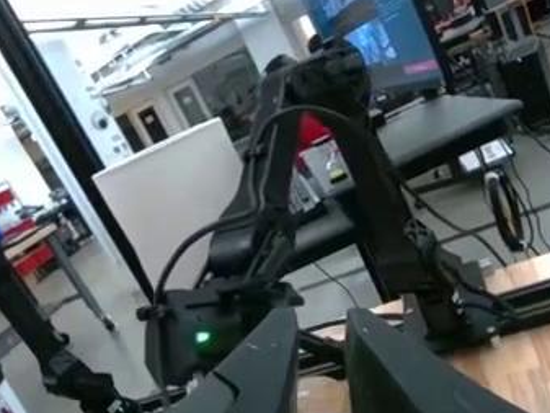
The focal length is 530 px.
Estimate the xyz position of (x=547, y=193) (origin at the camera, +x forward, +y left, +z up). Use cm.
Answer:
(300.9, -154.5, 7.1)

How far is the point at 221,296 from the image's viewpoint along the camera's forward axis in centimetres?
43.1

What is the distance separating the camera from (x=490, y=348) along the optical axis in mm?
673

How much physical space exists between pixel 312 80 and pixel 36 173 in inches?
209.55

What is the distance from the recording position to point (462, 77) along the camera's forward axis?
14.353 ft

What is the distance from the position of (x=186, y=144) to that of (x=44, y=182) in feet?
17.296

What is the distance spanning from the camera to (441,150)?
1156 millimetres

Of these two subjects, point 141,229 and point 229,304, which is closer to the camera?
point 229,304

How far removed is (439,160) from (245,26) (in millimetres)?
4469

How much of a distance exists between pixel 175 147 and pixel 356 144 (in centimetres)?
20.2

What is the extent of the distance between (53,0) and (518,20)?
4.258 m

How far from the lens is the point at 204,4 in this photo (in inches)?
202.49

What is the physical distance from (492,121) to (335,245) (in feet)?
1.401

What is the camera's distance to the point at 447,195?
3581 mm

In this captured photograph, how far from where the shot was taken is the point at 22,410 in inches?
114.94

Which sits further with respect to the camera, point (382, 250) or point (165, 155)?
point (382, 250)

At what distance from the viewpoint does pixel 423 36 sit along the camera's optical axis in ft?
3.156

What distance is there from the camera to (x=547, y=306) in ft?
2.213

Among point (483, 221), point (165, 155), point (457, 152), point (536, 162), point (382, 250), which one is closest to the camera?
point (165, 155)

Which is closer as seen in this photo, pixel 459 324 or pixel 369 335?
pixel 369 335

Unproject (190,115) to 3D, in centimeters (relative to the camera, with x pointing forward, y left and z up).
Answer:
(518.4, 82.3, 87.8)

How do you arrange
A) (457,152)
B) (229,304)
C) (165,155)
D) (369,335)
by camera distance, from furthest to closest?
(457,152) → (165,155) → (229,304) → (369,335)

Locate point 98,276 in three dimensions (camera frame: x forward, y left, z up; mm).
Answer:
(5016, 1687, -675)
